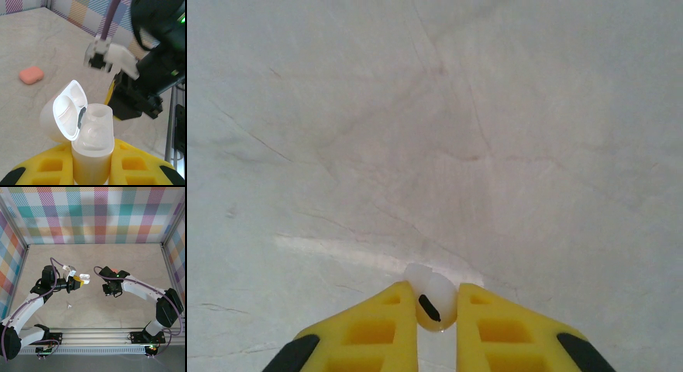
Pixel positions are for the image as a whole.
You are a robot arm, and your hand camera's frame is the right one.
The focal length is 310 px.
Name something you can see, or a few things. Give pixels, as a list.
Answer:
- white earbud [437,299]

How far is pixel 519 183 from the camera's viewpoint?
0.604 feet

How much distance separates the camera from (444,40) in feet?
0.56

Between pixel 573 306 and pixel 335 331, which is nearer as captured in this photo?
pixel 335 331

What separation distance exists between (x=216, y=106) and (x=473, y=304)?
0.19m

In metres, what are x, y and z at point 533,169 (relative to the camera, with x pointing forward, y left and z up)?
(0.182, -0.061, 0.011)

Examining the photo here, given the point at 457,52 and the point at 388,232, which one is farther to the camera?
the point at 388,232

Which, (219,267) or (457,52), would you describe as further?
(219,267)

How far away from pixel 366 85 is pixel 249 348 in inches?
7.83

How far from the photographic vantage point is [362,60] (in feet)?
0.57

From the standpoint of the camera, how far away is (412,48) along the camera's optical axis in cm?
17.3

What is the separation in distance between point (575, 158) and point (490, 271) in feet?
0.29

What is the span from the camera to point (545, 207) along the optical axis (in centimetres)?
18.6

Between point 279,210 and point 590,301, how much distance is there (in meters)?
0.21

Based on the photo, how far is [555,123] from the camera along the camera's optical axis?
6.96 inches

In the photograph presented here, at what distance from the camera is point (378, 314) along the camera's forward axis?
0.07 m

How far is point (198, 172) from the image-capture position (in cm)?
19.1

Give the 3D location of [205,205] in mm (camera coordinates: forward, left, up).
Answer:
(195, 146, -12)
